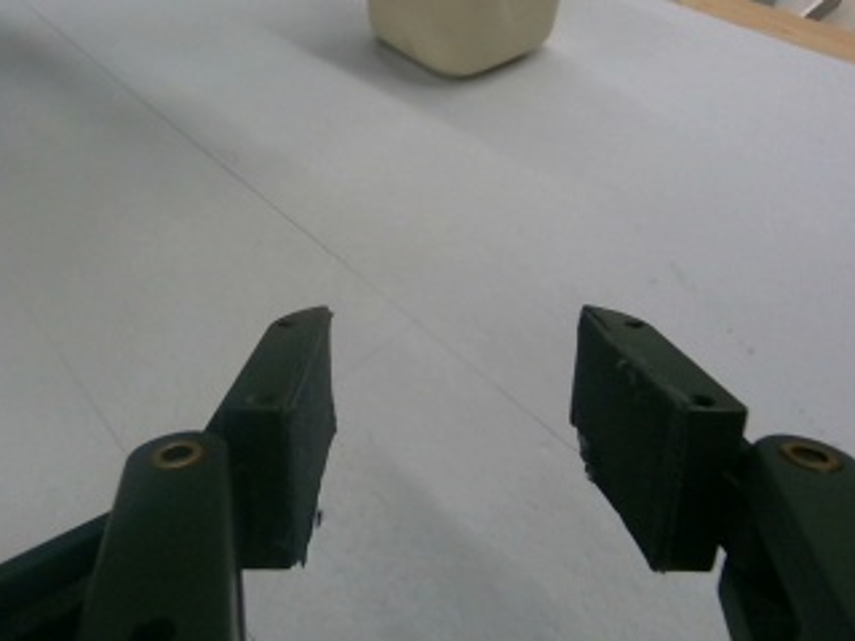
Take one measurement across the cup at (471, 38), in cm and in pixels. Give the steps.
Physical span ≈ 8.7 cm
Edges: (378, 38), (546, 38)
Span in pixels = 546 - 378 = 168 px
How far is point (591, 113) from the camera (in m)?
0.274
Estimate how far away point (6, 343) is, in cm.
18.4
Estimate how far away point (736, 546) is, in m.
0.070
